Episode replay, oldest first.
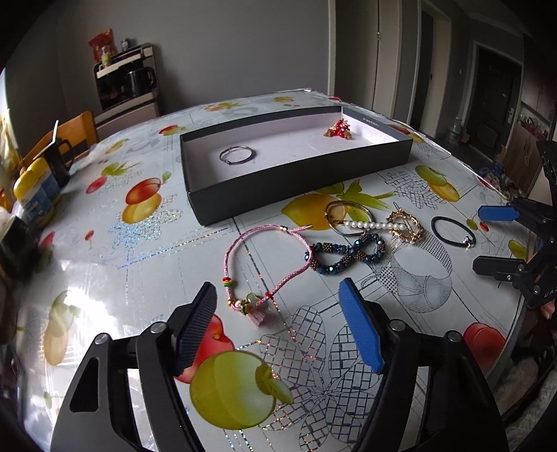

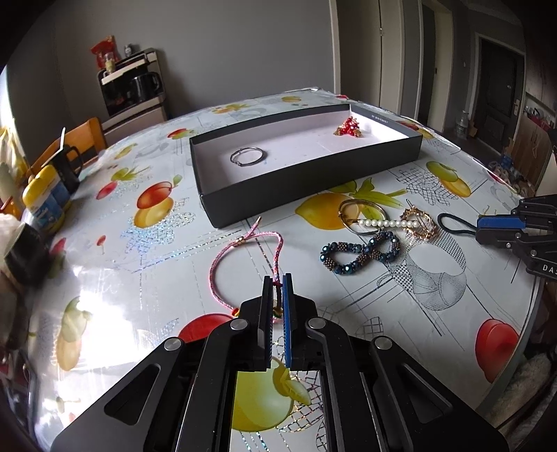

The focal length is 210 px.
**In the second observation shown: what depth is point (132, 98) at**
~88.3 cm.

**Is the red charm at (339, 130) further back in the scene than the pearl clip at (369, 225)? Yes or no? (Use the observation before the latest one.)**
Yes.

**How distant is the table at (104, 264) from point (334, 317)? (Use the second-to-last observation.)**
~21.5 cm.

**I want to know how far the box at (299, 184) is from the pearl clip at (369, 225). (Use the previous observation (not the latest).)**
~7.8 cm.

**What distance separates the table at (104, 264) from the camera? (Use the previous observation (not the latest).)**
~16.1 cm.

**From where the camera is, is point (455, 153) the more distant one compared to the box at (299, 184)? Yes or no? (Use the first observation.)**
Yes.

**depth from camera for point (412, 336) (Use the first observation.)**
~6.2 cm.

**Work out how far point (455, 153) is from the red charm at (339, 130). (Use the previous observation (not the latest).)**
~303.4 cm.

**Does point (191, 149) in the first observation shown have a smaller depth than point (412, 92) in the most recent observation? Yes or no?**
Yes.

